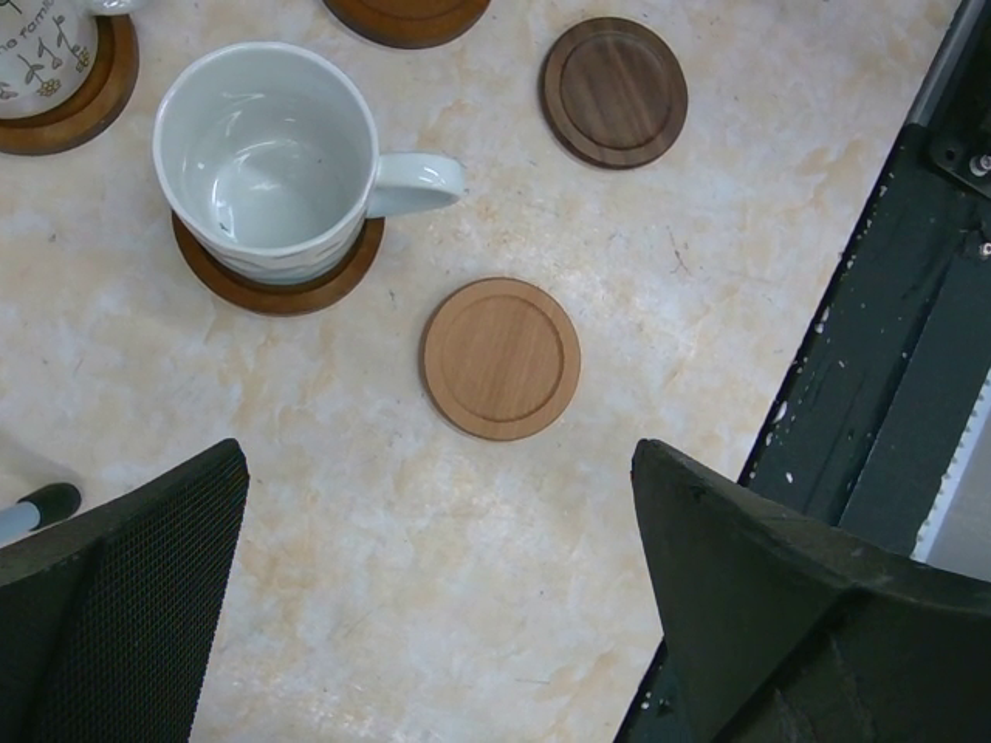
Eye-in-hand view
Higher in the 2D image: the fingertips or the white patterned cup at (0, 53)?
The white patterned cup at (0, 53)
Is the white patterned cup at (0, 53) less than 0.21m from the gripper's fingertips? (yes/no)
No
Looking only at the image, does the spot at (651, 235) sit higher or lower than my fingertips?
Higher
